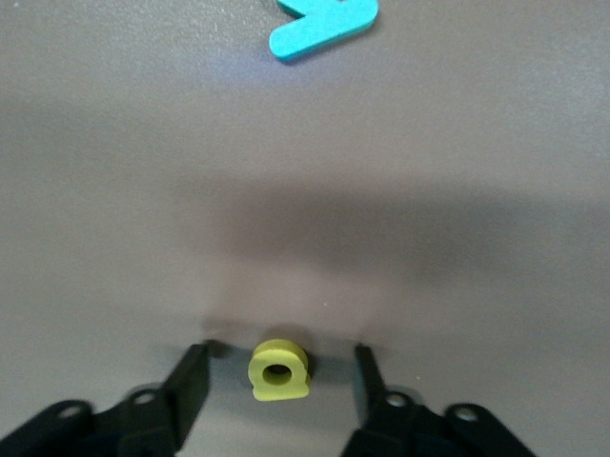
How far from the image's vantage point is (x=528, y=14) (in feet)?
0.38

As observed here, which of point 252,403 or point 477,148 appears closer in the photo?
point 477,148

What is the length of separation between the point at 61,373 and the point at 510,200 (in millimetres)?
201

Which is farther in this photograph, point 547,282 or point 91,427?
point 547,282

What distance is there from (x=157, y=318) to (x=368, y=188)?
0.10 metres

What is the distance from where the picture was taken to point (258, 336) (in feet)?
0.50

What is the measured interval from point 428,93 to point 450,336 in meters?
0.10

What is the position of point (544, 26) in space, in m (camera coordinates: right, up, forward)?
(0.076, 0.065, 0.117)

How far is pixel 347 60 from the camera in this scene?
0.12m

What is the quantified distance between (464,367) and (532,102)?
10.6 cm

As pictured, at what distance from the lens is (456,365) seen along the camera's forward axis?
0.504 feet

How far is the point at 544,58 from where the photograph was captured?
0.12 m

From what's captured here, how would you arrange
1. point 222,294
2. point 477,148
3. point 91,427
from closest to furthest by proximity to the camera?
point 91,427 → point 477,148 → point 222,294

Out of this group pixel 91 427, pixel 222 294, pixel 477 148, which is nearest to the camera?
pixel 91 427

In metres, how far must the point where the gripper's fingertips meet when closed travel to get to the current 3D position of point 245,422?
0.03

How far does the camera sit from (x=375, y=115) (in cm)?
12.7

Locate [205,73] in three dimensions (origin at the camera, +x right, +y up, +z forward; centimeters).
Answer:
(-3.5, 5.3, 12.5)

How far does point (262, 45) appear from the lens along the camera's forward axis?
12.2cm

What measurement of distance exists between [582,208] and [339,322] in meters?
0.10

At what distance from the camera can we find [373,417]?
0.11 m

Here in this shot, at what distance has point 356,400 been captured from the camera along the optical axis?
155 mm

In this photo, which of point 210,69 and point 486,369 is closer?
point 210,69

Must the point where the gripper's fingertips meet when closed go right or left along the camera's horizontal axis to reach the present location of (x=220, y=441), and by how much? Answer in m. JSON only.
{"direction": "left", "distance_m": 0.030}

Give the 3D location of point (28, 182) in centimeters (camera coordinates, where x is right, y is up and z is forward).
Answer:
(-10.6, 1.8, 13.8)

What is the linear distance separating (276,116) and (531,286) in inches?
4.58

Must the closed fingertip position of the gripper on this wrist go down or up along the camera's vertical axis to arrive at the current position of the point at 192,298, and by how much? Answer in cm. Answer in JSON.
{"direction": "up", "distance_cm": 3.2}

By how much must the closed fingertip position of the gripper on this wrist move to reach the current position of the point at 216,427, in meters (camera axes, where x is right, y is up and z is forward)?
(-0.031, -0.031, 0.004)
